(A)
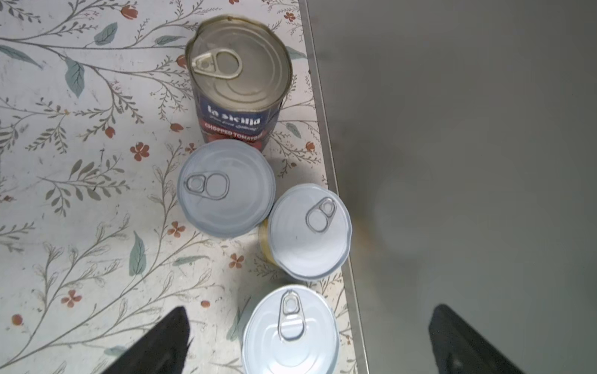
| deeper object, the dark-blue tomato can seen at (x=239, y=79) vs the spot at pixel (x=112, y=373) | The dark-blue tomato can seen at (x=239, y=79). |
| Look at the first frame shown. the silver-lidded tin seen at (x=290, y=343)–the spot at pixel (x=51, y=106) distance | 28.6 cm. |
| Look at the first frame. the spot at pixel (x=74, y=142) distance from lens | 23.7 cm. |
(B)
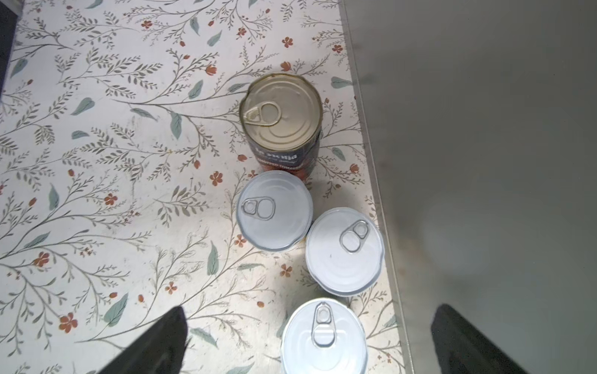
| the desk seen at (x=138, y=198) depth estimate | 31.7 cm. |
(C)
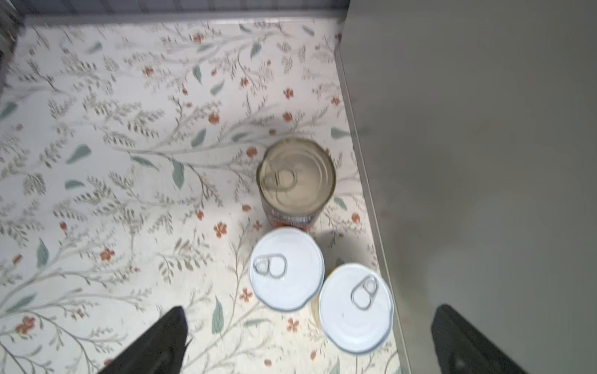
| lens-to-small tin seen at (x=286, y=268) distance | 25.3 cm. |
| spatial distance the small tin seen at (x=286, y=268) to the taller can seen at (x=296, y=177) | 8.6 cm. |
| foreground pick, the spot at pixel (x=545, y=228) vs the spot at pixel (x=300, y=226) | The spot at pixel (x=545, y=228). |
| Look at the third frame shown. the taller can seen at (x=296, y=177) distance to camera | 23.5 cm. |
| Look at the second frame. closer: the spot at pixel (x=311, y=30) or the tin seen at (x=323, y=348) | The tin seen at (x=323, y=348). |
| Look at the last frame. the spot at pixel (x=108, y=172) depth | 33.5 cm. |
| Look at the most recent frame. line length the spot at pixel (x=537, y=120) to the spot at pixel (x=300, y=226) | 19.9 cm. |
